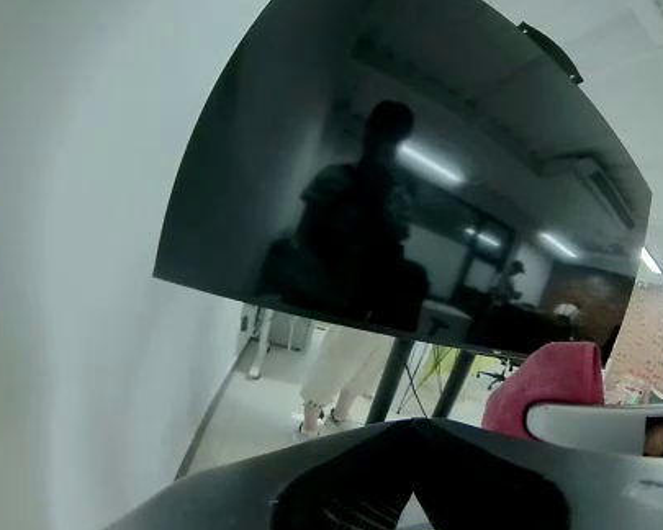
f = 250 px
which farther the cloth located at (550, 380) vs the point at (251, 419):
The point at (251, 419).
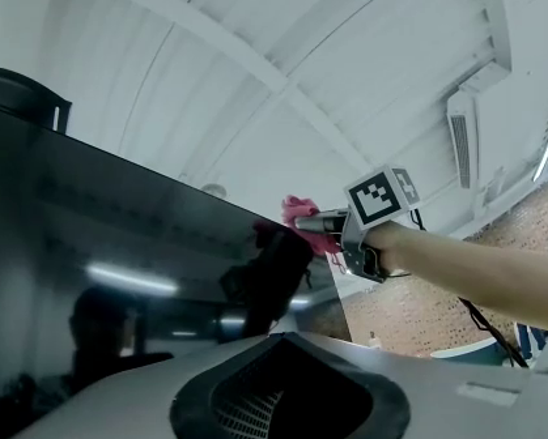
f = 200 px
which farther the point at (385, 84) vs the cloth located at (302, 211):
The point at (385, 84).
